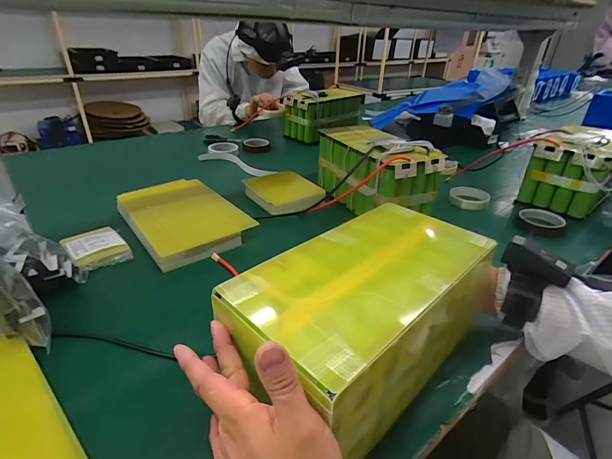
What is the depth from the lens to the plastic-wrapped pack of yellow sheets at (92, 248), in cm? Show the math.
Edges: (70, 257), (126, 241)
Physical size parallel to the image plane ≈ 9.9 cm
Apparent size = √((126 − 70)² + (257 − 241)²) = 58 px
Focal length ≈ 340 px
Distance from the camera = focal length × physical size / apparent size = 340 × 9.9 / 58 = 58.0 cm
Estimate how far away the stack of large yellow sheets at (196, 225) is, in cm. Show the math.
Edges: (150, 256), (254, 219)
Physical size parallel to the image plane ≈ 21.6 cm
Apparent size = √((254 − 150)² + (256 − 219)²) = 110 px
Distance from the camera = focal length × physical size / apparent size = 340 × 21.6 / 110 = 66.8 cm
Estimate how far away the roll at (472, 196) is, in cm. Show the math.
Edges: (449, 195), (490, 201)
Physical size parallel to the image plane ≈ 9.8 cm
Apparent size = √((490 − 449)² + (201 − 195)²) = 41 px
Distance from the camera = focal length × physical size / apparent size = 340 × 9.8 / 41 = 81.3 cm
